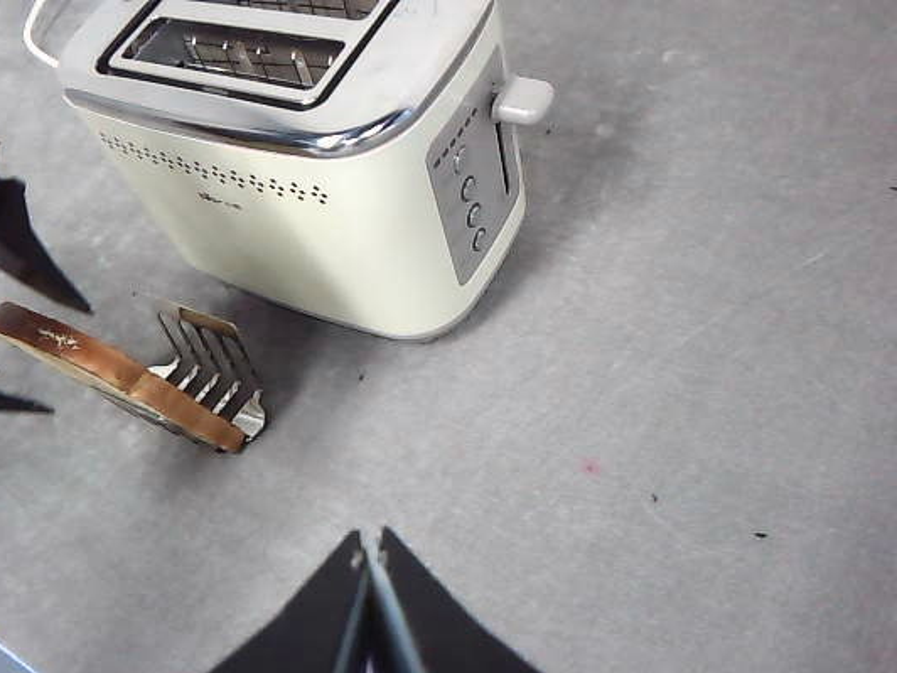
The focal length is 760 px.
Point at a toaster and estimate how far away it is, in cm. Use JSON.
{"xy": [317, 147], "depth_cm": 35.5}
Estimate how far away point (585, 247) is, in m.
0.50
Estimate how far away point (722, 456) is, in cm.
41.2
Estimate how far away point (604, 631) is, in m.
0.39
